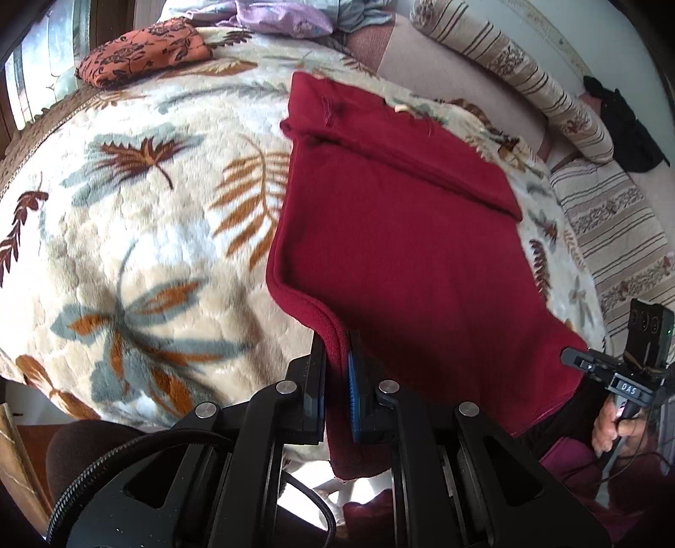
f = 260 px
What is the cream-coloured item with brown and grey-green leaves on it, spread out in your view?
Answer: It is a soft blanket or cover with a leaf pattern.
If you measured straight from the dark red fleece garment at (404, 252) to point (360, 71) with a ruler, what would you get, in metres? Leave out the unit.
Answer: 0.513
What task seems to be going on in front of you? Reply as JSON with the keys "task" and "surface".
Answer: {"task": "folding or arranging a dark red piece of cloth", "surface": "a bed or couch with a patterned cover"}
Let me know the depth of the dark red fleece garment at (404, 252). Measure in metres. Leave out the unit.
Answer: 0.225
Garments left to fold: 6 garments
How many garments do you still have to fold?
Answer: 6 garments
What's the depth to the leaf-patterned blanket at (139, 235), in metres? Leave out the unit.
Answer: 0.152
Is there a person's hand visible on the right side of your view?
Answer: Yes, a hand is visible at the right edge, holding a black device.
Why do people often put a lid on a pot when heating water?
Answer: A lid keeps the heat in, so the water boils faster.
